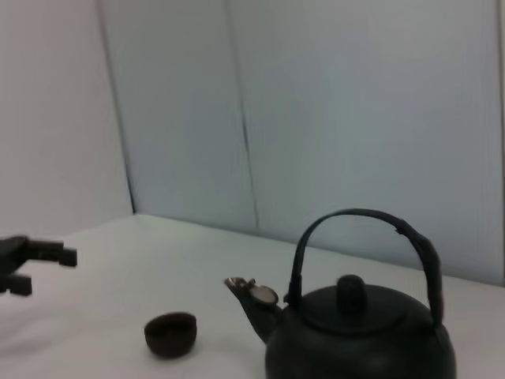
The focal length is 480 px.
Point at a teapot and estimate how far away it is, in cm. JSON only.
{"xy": [364, 339], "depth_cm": 31.4}
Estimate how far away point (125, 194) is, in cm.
110.2
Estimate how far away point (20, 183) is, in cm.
93.4
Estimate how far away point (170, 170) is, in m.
0.980
